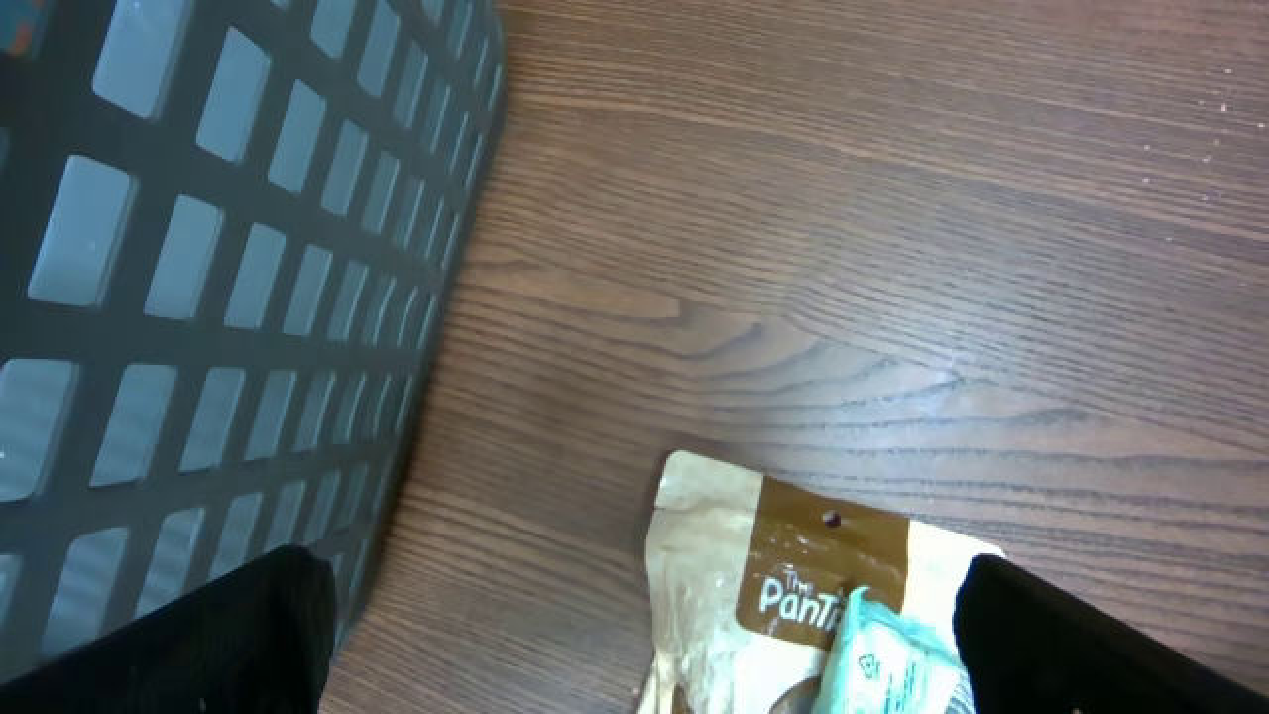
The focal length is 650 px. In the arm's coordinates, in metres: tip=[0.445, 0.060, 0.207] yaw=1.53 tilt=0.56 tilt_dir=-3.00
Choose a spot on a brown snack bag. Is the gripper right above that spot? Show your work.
Brown snack bag: pixel (764, 548)
Where the gripper would land: (684, 475)
Offset right in the picture ≈ 0.033 m
Offset up in the picture ≈ -0.029 m
Picture right, in the arm's axes = (cos(yaw), sin(yaw)) = (cos(1.53), sin(1.53)) = (0.041, 0.999)
Picture up, in the arm's axes = (-sin(yaw), cos(yaw)) = (-0.999, 0.041)
Move = offset right × picture right + offset up × picture up = 0.033 × (0.041, 0.999) + (-0.029) × (-0.999, 0.041) = (0.030, 0.032) m
Target = tip + move = (0.445, 0.060) + (0.030, 0.032) = (0.475, 0.092) m
Length of the move = √(0.030² + 0.032²) = 0.044 m
Lined up (within 0.02 m)? 0.044 ≥ 0.02, so no
